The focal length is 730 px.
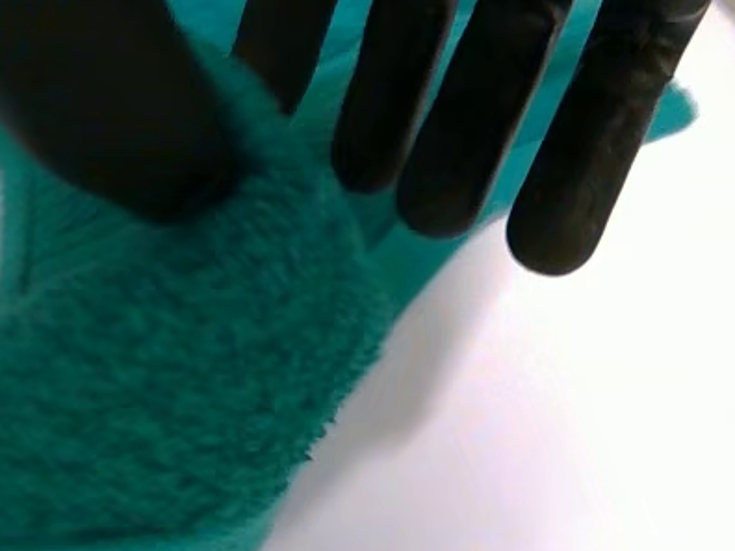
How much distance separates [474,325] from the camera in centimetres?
20.0

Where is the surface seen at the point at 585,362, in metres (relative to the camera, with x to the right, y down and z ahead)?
(0.063, 0.025, 0.217)

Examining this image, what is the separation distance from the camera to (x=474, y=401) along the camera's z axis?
0.609ft

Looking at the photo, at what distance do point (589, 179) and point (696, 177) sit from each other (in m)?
0.244

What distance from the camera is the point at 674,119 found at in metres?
0.346

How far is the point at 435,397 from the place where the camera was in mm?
180

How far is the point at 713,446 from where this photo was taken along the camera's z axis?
228 millimetres

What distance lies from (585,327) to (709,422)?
0.051 metres

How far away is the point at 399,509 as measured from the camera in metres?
0.158

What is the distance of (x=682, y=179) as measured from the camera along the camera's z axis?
12.74 inches

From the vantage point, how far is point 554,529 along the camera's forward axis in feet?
0.583

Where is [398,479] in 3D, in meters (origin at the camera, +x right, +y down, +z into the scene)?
(0.007, 0.045, 0.162)

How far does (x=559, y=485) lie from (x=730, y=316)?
0.131 metres

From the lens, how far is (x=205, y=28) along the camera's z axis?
0.672ft

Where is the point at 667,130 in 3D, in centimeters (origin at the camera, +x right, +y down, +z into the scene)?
(13.8, -6.7, 34.1)
